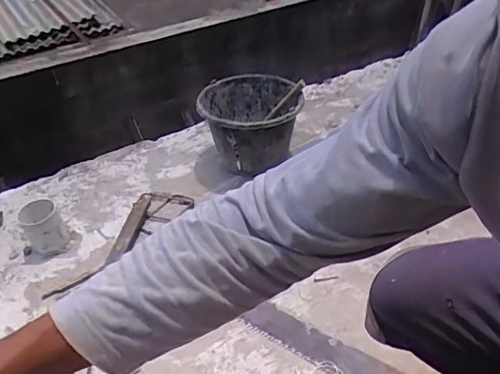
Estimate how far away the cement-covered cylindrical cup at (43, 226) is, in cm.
109.9
